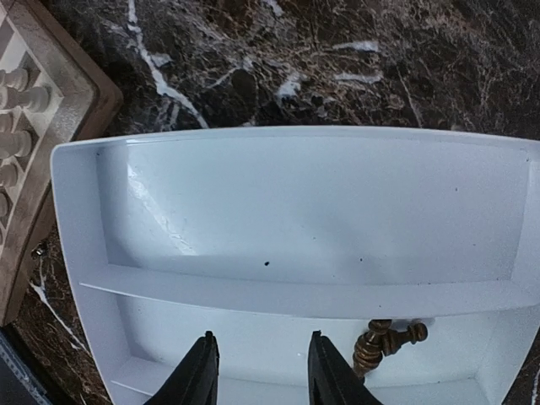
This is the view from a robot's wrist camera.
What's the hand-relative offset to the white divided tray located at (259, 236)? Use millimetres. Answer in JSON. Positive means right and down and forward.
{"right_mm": -2, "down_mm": -7, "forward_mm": 65}
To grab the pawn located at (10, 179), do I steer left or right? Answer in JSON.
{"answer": "left"}
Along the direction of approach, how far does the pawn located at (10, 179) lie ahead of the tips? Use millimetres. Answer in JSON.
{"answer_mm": 77}
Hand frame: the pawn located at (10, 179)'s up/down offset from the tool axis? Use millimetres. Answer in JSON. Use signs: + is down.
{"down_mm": -39}
